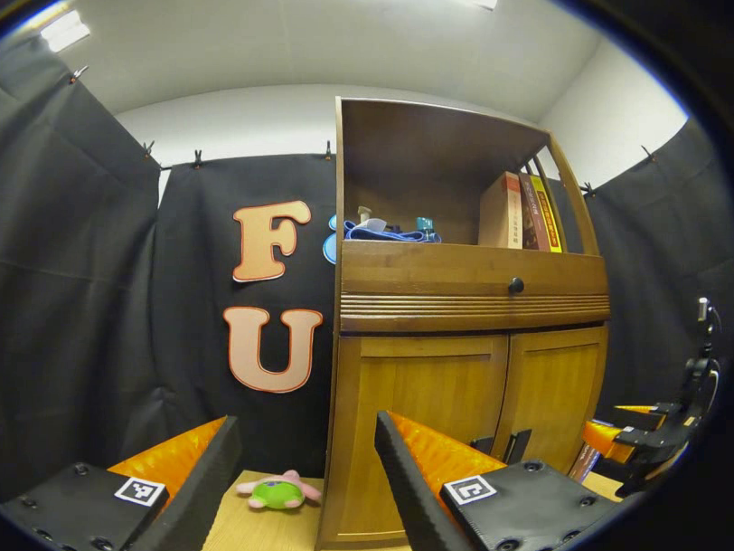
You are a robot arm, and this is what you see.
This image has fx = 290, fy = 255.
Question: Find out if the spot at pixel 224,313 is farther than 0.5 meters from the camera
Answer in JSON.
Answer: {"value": true}

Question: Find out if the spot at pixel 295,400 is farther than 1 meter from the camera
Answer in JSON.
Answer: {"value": false}

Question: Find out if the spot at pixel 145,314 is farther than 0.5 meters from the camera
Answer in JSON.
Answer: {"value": true}

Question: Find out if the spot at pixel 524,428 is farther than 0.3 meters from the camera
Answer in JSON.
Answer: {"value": true}

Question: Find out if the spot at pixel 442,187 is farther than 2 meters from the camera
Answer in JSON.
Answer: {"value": false}

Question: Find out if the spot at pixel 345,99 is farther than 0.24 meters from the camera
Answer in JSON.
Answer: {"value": true}

